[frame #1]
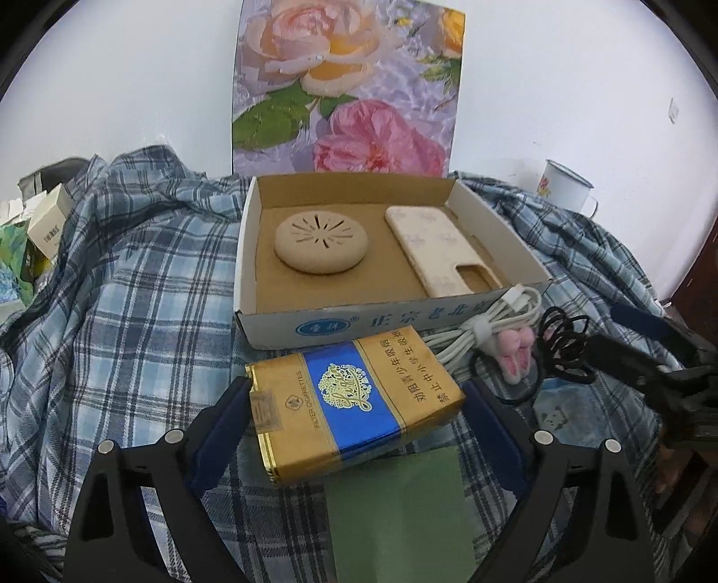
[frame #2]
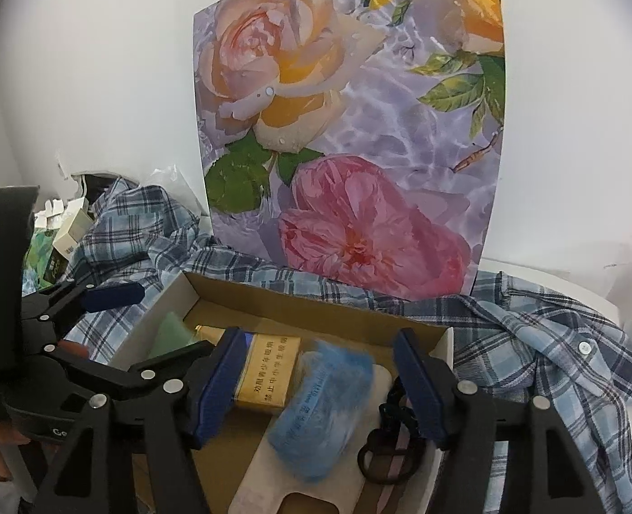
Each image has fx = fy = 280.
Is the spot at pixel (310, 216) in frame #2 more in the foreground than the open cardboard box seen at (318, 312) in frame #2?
Nope

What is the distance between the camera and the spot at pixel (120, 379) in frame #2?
9.0 cm

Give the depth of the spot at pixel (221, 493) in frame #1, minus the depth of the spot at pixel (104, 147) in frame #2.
-31.6 cm

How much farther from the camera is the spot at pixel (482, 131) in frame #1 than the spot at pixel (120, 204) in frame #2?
5.9 cm

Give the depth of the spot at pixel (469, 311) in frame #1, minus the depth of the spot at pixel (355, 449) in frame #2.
4.2 cm

